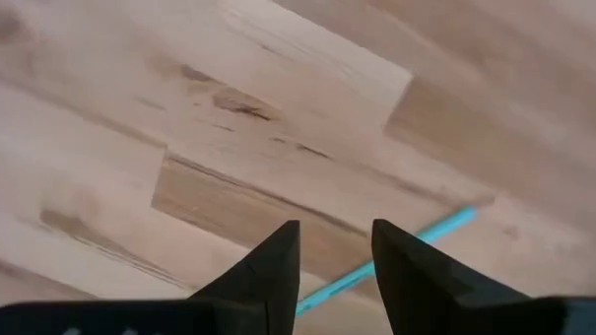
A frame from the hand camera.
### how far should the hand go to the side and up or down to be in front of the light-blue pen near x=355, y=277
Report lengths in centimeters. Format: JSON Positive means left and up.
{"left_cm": -1.9, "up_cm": -8.2}

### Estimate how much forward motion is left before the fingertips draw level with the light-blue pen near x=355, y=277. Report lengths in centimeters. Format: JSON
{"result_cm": 8.0}

